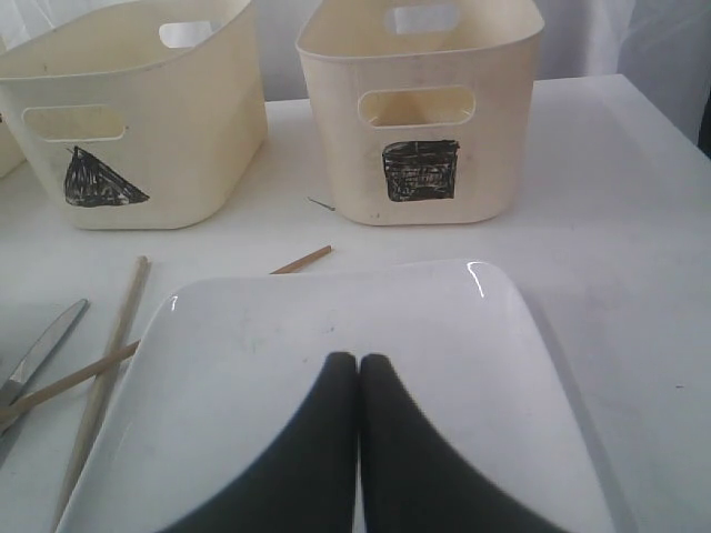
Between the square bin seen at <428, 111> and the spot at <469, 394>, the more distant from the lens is the square bin seen at <428, 111>.
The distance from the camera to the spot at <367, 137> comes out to 14in.
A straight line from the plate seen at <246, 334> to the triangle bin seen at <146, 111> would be 7in long.
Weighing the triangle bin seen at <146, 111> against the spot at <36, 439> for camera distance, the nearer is the spot at <36, 439>.
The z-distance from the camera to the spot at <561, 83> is 23in.
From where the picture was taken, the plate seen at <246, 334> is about 13in away.
